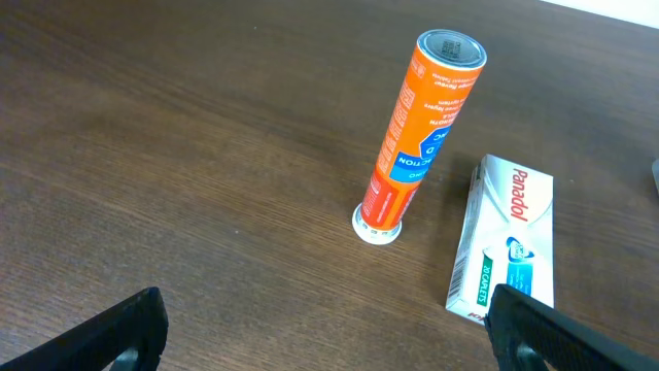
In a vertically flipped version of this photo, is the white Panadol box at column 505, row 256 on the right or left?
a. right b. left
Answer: a
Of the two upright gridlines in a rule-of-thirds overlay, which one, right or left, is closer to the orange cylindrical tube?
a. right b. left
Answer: a
